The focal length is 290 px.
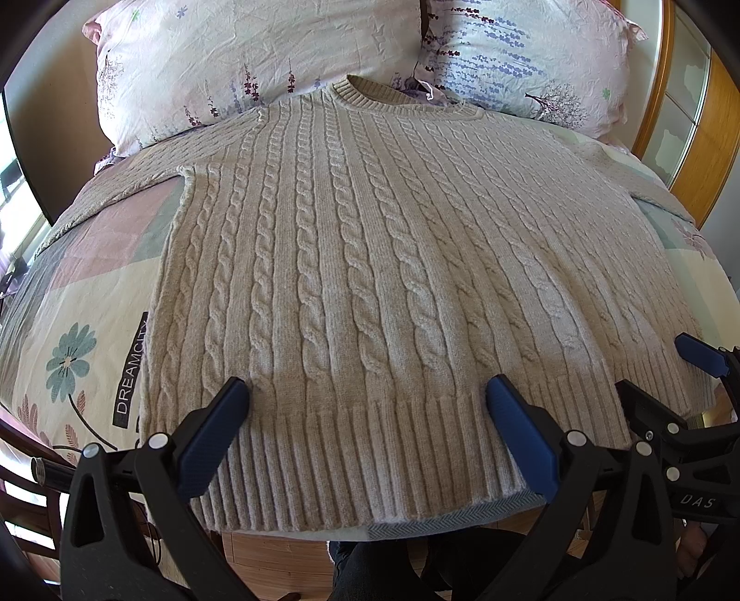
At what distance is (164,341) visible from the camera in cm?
10.8

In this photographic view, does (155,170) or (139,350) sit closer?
(139,350)

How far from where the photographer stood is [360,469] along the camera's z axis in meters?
0.085

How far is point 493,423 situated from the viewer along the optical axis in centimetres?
9.2

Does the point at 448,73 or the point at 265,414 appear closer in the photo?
the point at 265,414

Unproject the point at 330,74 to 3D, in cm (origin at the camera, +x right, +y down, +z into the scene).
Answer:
(-4.8, -29.5, 27.6)

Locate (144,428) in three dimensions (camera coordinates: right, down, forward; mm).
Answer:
(-96, 54, 84)

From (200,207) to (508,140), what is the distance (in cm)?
31.0

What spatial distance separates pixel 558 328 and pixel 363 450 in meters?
0.103

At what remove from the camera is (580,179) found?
0.217 metres

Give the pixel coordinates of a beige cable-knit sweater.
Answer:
(370, 259)

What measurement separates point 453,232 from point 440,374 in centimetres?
8.5

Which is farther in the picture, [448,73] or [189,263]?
[448,73]

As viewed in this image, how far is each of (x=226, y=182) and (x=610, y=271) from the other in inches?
11.38

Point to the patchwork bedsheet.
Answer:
[83, 315]

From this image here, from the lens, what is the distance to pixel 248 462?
84mm

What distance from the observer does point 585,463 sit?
0.048 meters

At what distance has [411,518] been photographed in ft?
0.241

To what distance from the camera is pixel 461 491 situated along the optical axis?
7.9 cm
